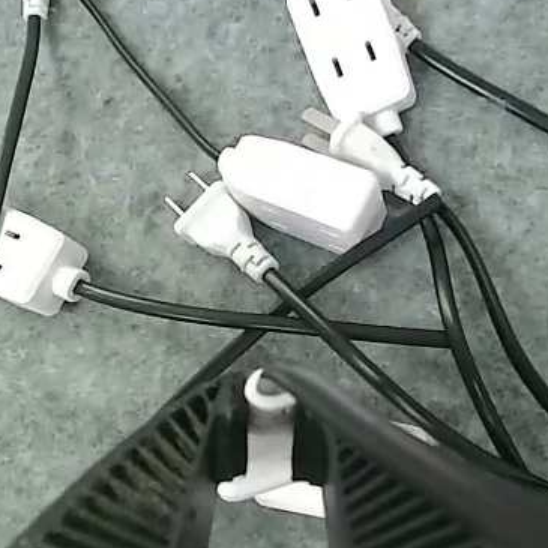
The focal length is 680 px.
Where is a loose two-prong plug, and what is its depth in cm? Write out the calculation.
Location: (218, 222)
Edges: (202, 247), (242, 210)
Apparent size = sqrt((242 - 202)^2 + (247 - 210)^2) = 54 px
True size ≈ 1.8 cm
Distance from the camera = focal length * true size / apparent size = 680 * 1.8 / 54 = 22.7 cm
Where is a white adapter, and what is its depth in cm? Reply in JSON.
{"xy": [298, 192], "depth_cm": 21.1}
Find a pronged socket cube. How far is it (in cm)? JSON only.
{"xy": [350, 35], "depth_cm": 22.4}
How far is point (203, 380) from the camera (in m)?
0.223
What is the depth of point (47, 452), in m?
0.230
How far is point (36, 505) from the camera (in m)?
0.225
